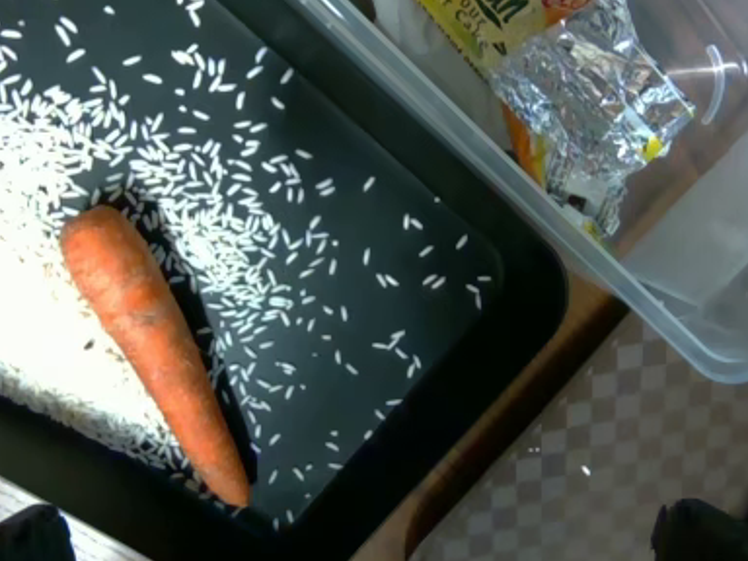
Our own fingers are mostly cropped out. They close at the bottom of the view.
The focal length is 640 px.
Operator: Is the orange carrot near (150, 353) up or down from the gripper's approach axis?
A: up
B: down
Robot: B: down
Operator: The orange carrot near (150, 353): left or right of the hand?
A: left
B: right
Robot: A: left
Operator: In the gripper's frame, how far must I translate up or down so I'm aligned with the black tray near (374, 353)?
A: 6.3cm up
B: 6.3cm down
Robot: B: 6.3cm down
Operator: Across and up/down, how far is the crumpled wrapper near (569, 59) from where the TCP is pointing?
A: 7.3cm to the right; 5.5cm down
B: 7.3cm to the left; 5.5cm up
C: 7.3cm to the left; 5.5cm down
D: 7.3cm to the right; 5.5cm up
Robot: D: 7.3cm to the right; 5.5cm up
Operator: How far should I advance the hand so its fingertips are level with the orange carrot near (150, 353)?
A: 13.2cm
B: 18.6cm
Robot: A: 13.2cm
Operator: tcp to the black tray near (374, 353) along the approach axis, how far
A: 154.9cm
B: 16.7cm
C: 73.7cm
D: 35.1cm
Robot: B: 16.7cm
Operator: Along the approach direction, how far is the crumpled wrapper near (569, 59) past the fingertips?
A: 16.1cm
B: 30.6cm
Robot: A: 16.1cm
